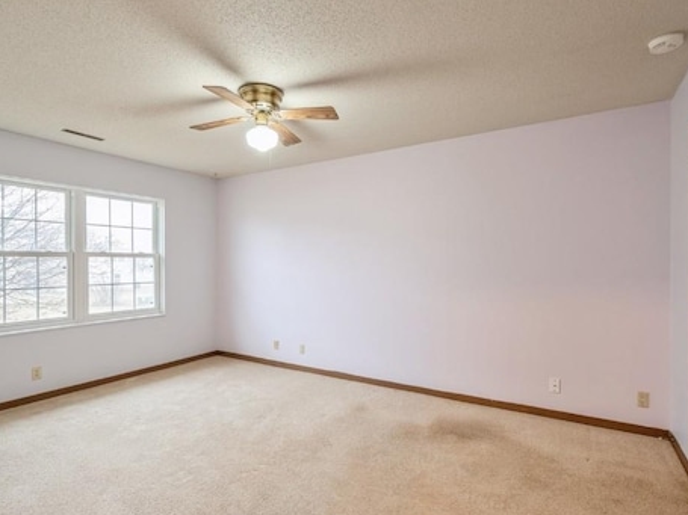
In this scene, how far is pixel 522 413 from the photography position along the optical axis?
3373mm

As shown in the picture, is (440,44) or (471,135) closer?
(440,44)

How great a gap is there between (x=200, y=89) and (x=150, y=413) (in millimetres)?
2642

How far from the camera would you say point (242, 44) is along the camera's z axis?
209 centimetres

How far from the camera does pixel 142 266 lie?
4.69m

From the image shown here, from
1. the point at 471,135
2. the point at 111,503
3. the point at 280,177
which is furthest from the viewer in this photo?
the point at 280,177

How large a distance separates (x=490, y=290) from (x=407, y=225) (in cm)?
102

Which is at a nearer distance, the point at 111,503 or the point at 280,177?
the point at 111,503

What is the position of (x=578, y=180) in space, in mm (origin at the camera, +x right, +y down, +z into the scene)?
(1878, -617, 3213)

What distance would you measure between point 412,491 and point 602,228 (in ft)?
7.97

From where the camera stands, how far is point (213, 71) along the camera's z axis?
2.37 m

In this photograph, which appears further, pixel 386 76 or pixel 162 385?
pixel 162 385

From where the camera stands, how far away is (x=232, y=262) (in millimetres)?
5319

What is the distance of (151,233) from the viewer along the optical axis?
15.8 feet

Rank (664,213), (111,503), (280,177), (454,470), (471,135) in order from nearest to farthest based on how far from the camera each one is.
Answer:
(111,503)
(454,470)
(664,213)
(471,135)
(280,177)

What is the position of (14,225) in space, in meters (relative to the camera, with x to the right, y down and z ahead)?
(-3.08, -0.29, 3.62)

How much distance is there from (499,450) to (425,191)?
2.33 metres

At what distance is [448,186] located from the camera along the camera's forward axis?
3.79 meters

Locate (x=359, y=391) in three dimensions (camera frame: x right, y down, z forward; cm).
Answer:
(15, 135, 393)

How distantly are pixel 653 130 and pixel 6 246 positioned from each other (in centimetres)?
546

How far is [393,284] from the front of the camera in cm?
409

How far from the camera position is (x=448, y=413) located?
11.1ft

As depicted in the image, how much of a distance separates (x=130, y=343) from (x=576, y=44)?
190 inches
